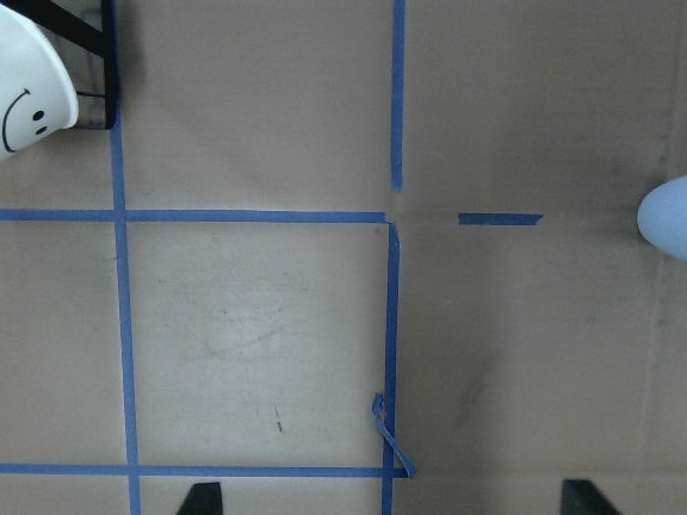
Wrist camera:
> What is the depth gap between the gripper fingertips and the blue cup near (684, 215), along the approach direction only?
9.7 in in the pointing direction.
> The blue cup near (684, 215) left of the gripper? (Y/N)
N
